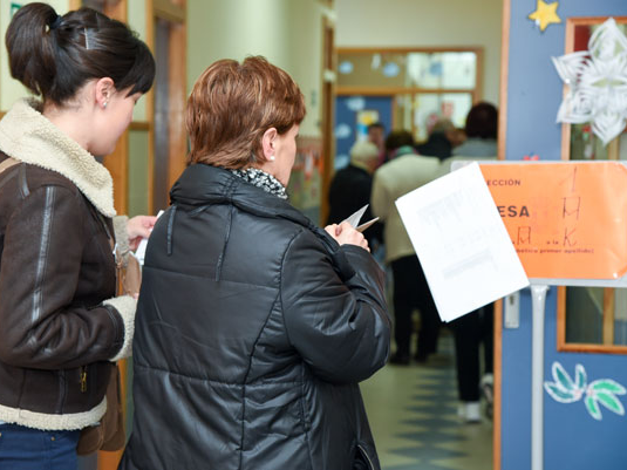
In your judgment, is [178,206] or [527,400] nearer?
[178,206]

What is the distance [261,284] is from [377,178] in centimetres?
479

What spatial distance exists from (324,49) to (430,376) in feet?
13.3

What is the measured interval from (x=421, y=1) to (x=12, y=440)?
1085 cm

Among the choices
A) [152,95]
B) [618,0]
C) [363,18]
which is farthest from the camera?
[363,18]

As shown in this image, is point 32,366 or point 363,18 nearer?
point 32,366

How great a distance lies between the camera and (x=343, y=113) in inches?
512

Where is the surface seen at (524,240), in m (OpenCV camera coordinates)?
(0.63, 0.02, 2.62)

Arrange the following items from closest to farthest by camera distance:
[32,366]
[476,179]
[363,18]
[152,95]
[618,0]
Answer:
[32,366]
[476,179]
[618,0]
[152,95]
[363,18]

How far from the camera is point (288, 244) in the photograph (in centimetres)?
163

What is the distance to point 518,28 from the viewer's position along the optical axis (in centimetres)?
309

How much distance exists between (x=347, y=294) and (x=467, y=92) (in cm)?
1087

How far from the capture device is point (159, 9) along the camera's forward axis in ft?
12.9

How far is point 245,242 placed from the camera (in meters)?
1.66

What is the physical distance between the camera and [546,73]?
3096mm

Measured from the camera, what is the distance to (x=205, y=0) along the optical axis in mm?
4788

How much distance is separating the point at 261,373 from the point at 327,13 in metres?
7.92

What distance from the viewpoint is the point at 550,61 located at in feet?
10.1

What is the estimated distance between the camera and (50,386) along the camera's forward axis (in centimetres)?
179

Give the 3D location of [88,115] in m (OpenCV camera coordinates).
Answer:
(-0.47, -0.25, 1.84)

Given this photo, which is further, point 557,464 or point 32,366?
point 557,464

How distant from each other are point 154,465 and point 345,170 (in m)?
5.47

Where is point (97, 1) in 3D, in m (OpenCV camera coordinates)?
(-0.83, -0.89, 3.38)
